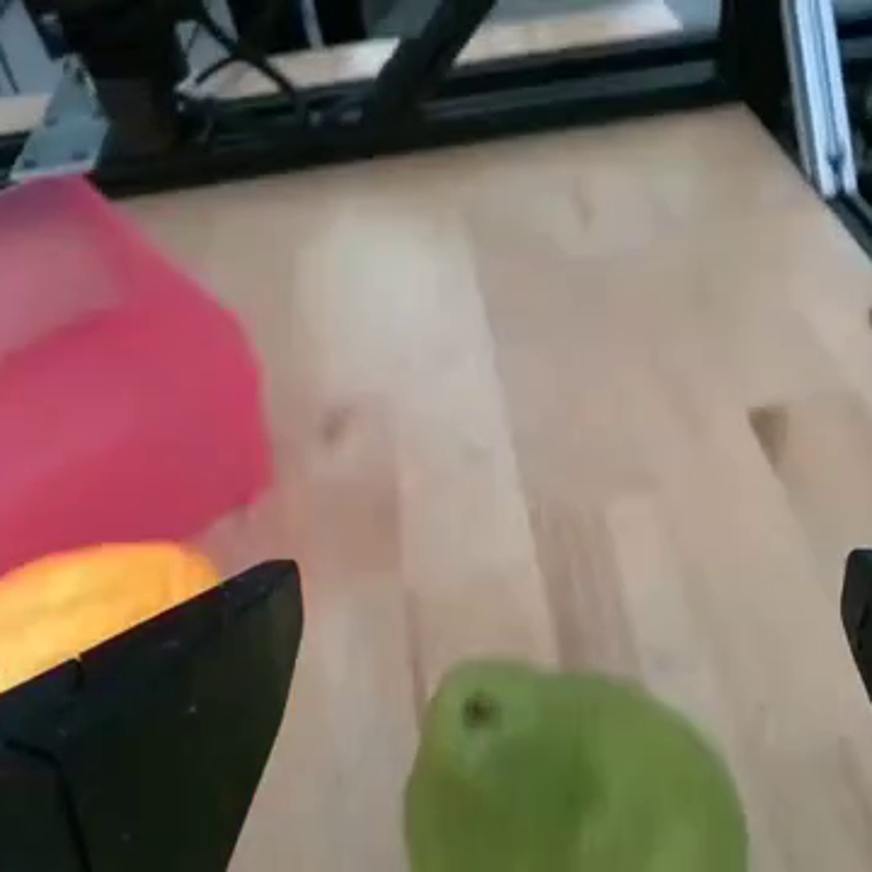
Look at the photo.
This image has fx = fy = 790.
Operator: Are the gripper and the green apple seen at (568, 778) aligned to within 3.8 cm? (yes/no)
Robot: No.
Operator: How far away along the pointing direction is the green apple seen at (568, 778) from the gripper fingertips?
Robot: 2.1 cm.
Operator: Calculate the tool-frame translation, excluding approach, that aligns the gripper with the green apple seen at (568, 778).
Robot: 0.3 cm right and 5.5 cm down.
